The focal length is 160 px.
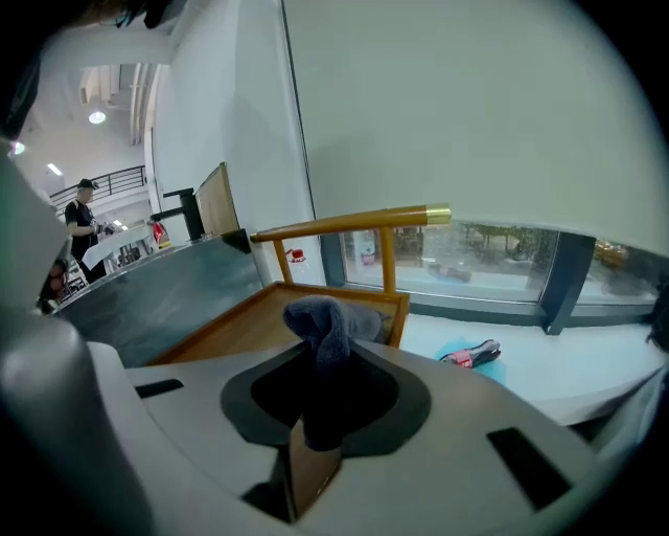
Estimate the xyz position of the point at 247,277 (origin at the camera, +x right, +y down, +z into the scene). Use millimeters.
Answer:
(-212, 39, 361)

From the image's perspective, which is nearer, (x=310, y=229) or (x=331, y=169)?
(x=310, y=229)

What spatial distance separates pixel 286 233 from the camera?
0.30m

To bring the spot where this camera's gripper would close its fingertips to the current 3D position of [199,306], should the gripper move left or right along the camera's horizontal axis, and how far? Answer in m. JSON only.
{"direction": "left", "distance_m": 0.268}

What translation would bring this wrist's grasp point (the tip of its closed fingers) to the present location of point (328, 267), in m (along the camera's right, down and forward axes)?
(-0.009, -0.031, 0.536)

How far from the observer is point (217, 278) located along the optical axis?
297mm

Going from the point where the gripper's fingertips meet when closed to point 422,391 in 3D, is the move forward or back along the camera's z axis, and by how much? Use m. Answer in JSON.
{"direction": "back", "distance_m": 0.061}

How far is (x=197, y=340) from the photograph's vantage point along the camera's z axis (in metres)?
0.20

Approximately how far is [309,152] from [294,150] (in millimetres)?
56

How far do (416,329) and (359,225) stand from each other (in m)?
0.46

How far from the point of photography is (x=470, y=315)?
43.0 centimetres

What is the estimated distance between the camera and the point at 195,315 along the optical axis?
0.835 ft

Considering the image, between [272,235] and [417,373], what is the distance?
33.0cm

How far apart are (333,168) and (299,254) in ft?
0.94

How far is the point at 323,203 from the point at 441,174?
1.174ft

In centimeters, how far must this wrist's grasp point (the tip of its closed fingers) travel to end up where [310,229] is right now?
19.3

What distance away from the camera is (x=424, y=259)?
685 millimetres

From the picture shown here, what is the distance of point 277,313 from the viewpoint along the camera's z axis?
0.865 ft

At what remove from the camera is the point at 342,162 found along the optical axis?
42.2 centimetres

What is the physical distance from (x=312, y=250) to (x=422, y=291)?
0.48 metres

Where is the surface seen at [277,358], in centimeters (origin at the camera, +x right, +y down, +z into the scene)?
(-2.8, 5.0, 7.1)

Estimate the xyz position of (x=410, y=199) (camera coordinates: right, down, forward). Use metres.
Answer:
(0.203, -0.164, 0.371)

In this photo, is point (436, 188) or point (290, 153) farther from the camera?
point (290, 153)

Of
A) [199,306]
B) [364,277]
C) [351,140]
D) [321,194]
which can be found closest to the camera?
[199,306]

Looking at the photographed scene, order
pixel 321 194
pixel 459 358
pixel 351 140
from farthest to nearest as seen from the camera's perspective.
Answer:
pixel 321 194, pixel 351 140, pixel 459 358

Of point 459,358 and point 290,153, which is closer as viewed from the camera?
point 459,358

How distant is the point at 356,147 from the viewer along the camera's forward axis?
383mm
